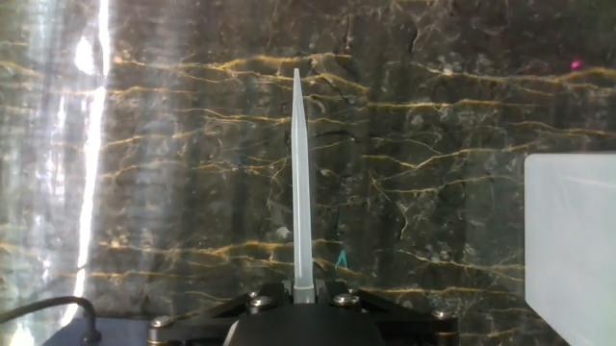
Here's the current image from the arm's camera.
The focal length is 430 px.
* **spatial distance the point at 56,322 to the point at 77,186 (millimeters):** 115
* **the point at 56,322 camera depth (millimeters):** 359
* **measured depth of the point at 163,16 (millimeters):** 338
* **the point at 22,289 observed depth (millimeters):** 358
